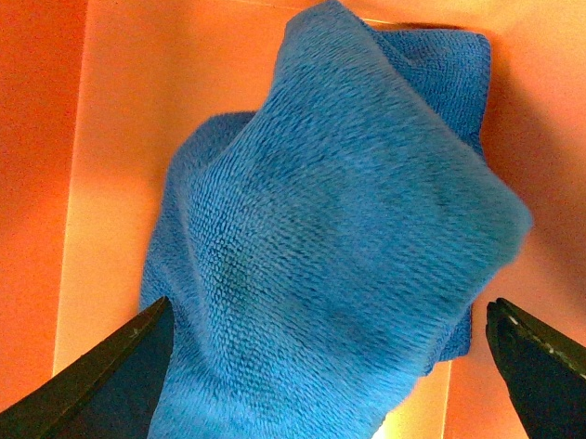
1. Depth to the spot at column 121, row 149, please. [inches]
7.7
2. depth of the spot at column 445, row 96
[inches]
7.1
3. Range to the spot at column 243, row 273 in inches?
4.5
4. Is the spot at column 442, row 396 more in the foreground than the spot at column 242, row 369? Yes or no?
No.
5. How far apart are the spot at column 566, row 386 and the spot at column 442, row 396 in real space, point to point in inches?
6.0
